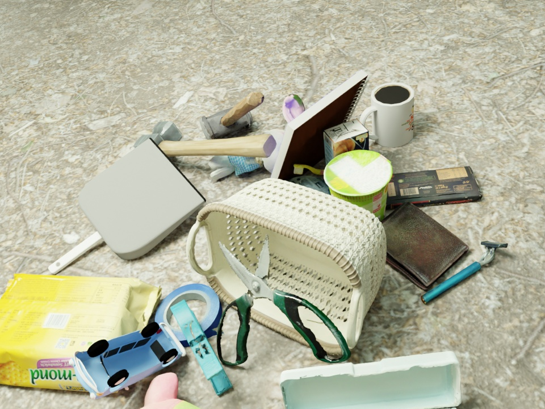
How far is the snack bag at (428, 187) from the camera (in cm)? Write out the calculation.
Endpoints: (387, 192), (476, 183)
Physical span ≈ 14.6 cm
Apparent span = √((476 - 387)² + (192 - 183)²) = 89 px
Focal length ≈ 520 px
Depth = focal length × physical span / apparent span = 520 × 14.6 / 89 = 85.3 cm
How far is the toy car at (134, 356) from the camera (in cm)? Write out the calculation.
Endpoints: (78, 381), (173, 332)
Physical span ≈ 12.7 cm
Apparent span = √((173 - 78)² + (381 - 332)²) = 107 px
Depth = focal length × physical span / apparent span = 520 × 12.7 / 107 = 61.7 cm
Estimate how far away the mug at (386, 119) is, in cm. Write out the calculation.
Endpoints: (388, 82), (388, 147)
Physical span ≈ 11.5 cm
Apparent span = 147 - 82 = 65 px
Depth = focal length × physical span / apparent span = 520 × 11.5 / 65 = 92.0 cm
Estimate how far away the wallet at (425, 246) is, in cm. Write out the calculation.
Endpoints: (383, 220), (447, 269)
Physical span ≈ 11.7 cm
Apparent span = √((447 - 383)² + (269 - 220)²) = 81 px
Depth = focal length × physical span / apparent span = 520 × 11.7 / 81 = 75.1 cm
